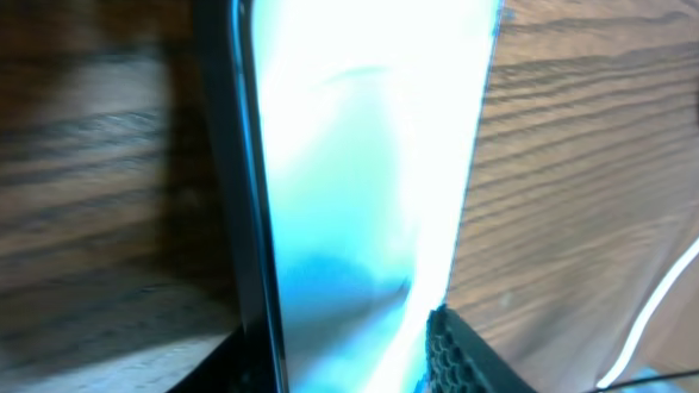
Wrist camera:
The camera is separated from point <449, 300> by 0.154 meters.
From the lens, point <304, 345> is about 0.095 meters away.
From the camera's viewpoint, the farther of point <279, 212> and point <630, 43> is point <630, 43>.
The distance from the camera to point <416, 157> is 0.093 meters.
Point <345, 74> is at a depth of 0.072 meters.
